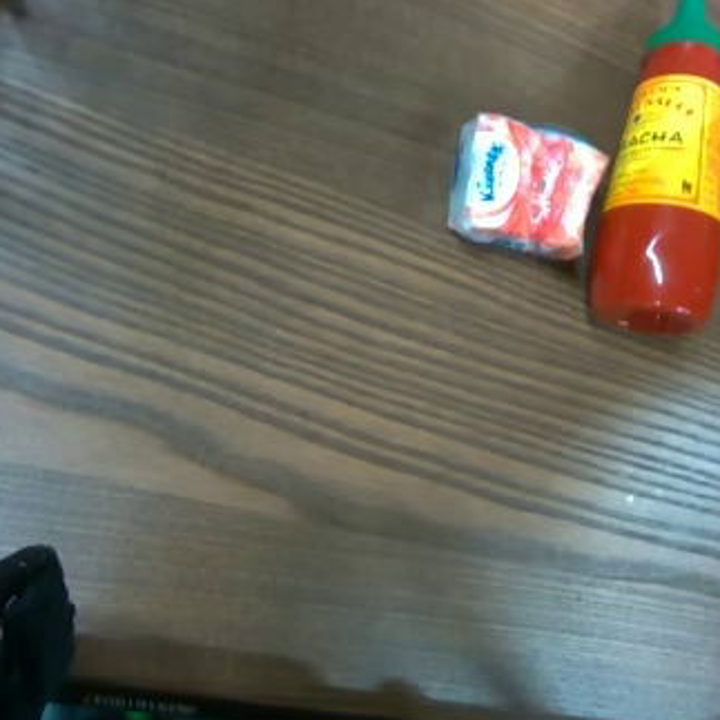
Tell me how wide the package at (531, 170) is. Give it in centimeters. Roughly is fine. 6
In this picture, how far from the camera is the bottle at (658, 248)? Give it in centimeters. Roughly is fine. 33
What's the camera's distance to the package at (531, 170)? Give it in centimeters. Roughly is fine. 34
